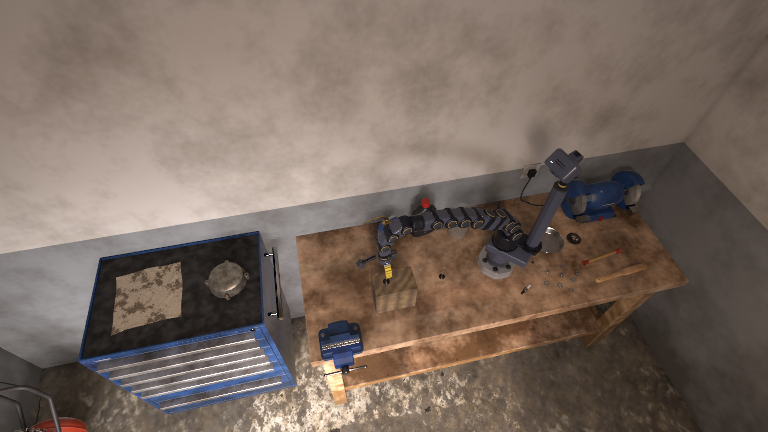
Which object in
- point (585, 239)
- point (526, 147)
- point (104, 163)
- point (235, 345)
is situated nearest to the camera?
point (104, 163)

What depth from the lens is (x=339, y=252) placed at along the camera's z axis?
77.27 inches

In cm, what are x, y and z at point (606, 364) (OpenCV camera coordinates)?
(133.9, 89.4, 253.8)

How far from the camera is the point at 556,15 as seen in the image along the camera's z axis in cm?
139.2

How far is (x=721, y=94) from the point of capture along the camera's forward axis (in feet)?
6.21

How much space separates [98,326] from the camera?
5.412 ft

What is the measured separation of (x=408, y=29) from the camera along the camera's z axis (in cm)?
131.5

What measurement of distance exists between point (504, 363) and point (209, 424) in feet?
5.63

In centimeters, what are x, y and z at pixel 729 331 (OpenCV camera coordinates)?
(168.1, 56.2, 205.2)

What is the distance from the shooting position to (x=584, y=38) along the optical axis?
4.888 ft

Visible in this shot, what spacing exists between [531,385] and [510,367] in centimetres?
14.7

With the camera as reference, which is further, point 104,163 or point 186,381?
point 186,381

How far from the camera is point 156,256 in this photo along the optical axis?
1846mm

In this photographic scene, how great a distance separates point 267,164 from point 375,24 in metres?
0.67

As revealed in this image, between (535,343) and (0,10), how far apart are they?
2538 millimetres

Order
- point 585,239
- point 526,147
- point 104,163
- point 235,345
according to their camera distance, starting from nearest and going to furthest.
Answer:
point 104,163
point 235,345
point 526,147
point 585,239

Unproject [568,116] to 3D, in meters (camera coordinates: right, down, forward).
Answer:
(0.782, -0.422, 1.787)

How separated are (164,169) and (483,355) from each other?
181.5 cm

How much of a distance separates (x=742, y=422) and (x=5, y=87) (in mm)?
3256

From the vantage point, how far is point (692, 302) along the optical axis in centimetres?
223.7

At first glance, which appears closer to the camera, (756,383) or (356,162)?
(356,162)

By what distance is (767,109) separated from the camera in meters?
1.71

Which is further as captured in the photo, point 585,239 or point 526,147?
point 585,239
